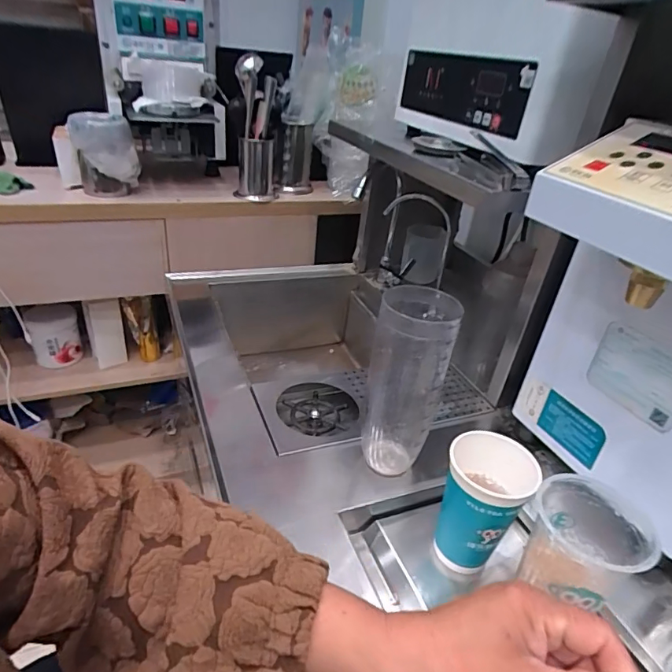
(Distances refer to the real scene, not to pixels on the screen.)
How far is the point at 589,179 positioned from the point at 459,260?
736 mm

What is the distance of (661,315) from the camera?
463mm

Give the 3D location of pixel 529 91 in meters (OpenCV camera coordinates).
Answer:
(0.231, -0.290, 0.567)

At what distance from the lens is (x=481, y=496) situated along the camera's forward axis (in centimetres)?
44.6

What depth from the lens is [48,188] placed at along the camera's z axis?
3.436ft

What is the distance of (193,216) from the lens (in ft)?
3.492

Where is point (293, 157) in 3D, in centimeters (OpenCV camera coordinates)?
(-10.1, -41.9, 112.2)

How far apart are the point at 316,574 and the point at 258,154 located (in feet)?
3.310

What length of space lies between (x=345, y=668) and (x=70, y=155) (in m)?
1.142

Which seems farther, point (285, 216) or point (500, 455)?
point (285, 216)

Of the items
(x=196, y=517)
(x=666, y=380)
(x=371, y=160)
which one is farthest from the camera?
(x=371, y=160)

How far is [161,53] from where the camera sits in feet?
3.710

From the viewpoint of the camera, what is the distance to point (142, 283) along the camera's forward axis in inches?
42.61

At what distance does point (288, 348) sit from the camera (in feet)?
3.788

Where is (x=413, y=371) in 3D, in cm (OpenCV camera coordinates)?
(8.2, 3.8, 50.2)

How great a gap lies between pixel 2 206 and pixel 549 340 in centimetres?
101.9

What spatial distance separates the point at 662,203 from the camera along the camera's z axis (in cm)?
35.4

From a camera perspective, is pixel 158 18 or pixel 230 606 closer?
pixel 230 606

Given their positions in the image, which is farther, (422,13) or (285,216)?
(285,216)

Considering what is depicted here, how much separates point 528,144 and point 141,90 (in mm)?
917

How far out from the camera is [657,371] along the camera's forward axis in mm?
481

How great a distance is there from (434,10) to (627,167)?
48.3 cm

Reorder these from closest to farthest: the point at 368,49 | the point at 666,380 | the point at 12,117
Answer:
the point at 666,380, the point at 368,49, the point at 12,117
